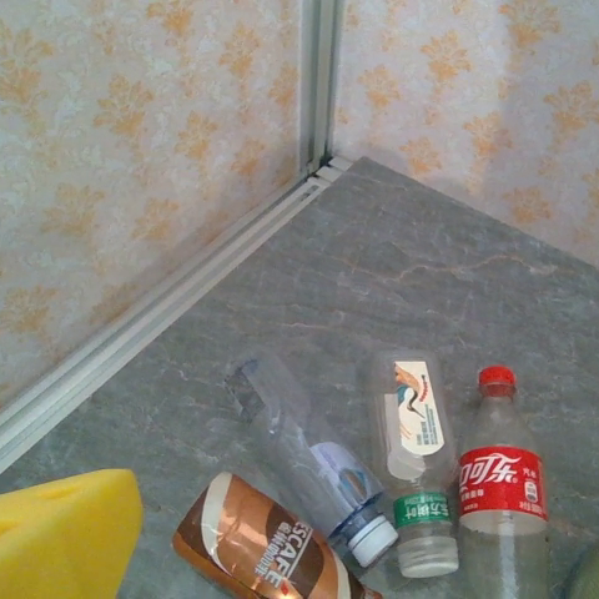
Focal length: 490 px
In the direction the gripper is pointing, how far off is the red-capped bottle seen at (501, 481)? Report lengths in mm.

185 mm.

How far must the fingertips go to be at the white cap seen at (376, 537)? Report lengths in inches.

10.4 in.

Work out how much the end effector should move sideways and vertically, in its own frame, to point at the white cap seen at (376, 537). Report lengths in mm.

Left by 1 mm / down by 212 mm.

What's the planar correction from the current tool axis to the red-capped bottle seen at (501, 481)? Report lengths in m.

Right by 0.086 m / down by 0.191 m.

